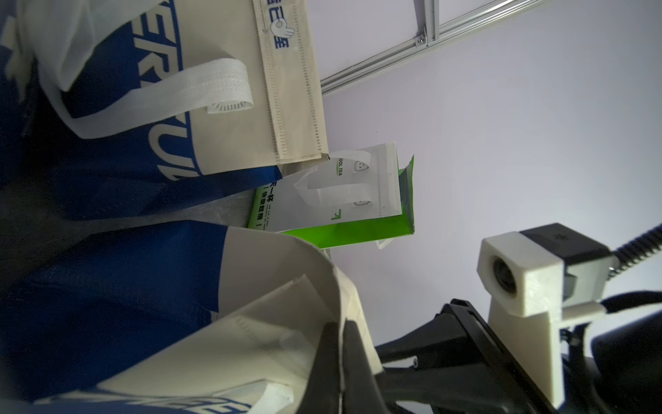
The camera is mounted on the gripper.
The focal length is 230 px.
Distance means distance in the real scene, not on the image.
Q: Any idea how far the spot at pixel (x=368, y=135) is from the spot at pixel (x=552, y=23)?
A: It comes to 49.1 centimeters.
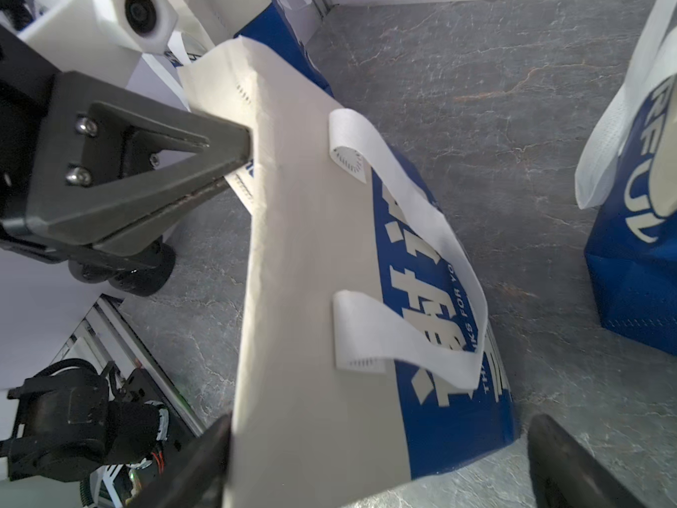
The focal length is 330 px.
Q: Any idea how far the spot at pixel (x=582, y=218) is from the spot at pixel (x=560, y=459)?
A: It comes to 31.3 centimeters.
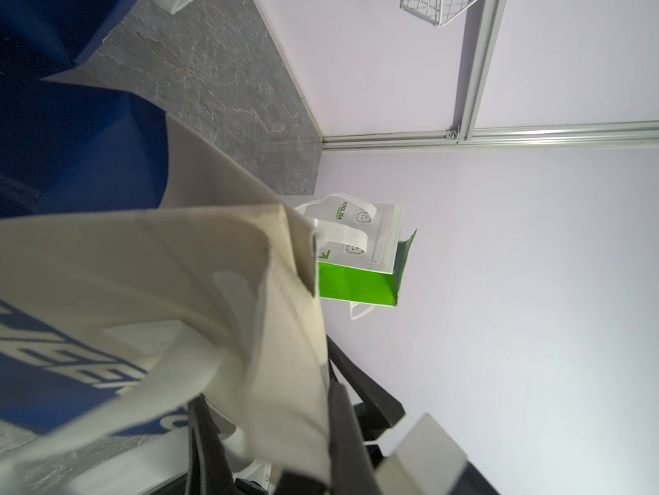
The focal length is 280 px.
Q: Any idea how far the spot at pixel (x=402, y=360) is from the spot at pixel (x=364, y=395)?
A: It comes to 56.4 centimeters.
